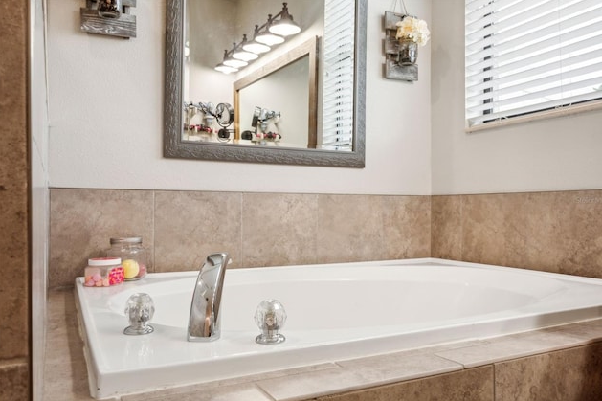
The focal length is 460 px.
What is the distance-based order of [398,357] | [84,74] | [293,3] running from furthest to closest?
[293,3]
[84,74]
[398,357]

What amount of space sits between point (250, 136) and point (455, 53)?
1.16m

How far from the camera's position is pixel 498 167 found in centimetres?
211

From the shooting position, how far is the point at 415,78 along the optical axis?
2420mm

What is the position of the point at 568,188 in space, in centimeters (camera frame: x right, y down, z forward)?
(106, -5, 180)

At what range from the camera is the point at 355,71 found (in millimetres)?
2252

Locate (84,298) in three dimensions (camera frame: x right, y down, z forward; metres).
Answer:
(-0.62, 0.28, 1.33)

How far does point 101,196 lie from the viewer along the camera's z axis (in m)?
1.80

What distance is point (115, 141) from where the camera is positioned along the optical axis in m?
1.82

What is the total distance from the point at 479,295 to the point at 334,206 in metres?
0.76

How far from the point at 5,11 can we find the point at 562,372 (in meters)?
1.13

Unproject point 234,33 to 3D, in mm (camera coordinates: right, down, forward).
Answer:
(-295, -734, 2018)

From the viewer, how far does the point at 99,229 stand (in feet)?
5.89

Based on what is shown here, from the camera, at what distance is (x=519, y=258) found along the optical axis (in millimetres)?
1999

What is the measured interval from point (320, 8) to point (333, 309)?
1.40 metres

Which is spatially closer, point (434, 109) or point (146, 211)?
point (146, 211)

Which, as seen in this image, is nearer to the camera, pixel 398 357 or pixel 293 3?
pixel 398 357

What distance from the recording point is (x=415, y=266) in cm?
209

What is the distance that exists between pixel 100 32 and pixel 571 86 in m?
1.86

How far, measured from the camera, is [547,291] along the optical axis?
1.55 metres

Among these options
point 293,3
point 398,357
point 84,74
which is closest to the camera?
point 398,357

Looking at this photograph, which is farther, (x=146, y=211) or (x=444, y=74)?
(x=444, y=74)

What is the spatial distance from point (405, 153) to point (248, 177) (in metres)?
0.89
